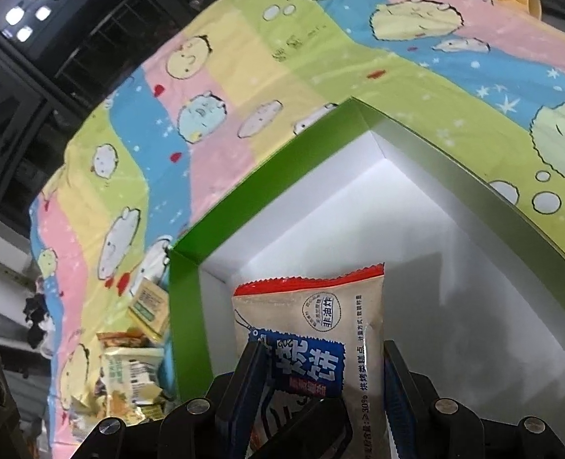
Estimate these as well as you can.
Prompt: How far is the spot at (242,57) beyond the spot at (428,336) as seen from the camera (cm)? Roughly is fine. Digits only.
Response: 36

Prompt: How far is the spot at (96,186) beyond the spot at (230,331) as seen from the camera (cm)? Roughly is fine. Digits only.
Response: 35

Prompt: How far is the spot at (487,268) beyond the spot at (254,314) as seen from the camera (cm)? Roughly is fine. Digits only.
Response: 3

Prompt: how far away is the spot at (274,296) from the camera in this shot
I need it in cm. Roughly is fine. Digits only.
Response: 12

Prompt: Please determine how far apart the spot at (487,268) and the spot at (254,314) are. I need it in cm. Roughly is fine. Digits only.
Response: 14

